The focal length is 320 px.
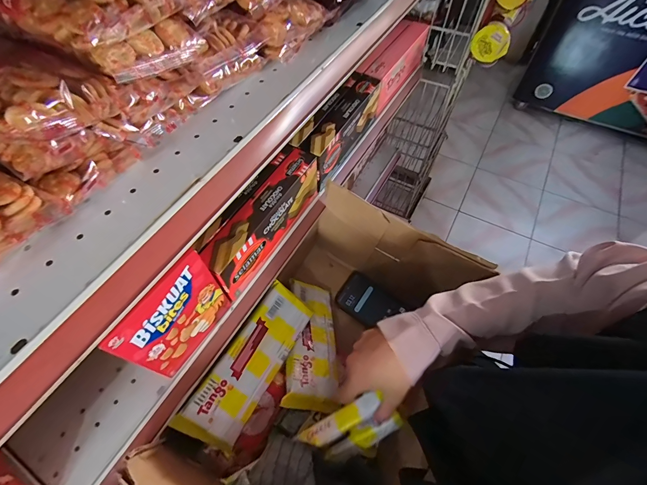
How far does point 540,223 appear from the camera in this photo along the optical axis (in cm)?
145.4

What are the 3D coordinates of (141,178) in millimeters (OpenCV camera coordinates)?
(-149, -52, 261)

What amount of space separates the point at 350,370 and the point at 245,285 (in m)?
0.168

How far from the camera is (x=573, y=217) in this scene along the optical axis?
1.469 metres

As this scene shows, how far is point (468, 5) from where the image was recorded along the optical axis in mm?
710

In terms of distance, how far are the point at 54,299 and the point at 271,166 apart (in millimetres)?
281

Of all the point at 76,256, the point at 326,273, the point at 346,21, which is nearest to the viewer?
the point at 76,256

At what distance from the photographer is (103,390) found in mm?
358

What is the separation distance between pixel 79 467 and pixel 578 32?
2.370m

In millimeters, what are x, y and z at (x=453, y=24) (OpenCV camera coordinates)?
(318, -531, 775)

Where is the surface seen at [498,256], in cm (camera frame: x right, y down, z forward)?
(76.6, 6.3, 139.1)

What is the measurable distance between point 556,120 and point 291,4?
2.055 m

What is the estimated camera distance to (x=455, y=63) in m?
0.759

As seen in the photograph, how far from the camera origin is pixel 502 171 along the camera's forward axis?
1.525m

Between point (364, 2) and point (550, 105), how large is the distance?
1929 mm

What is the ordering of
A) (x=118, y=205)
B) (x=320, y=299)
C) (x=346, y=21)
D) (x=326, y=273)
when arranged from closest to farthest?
1. (x=118, y=205)
2. (x=346, y=21)
3. (x=320, y=299)
4. (x=326, y=273)

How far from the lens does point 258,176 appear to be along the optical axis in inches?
16.56

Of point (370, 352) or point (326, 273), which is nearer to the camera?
point (370, 352)

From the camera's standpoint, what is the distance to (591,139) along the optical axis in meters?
1.702

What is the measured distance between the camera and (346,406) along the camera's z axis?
14.83 inches

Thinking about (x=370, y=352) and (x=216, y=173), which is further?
(x=370, y=352)

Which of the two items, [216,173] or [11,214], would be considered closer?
[11,214]

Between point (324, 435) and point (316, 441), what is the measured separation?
0.011m
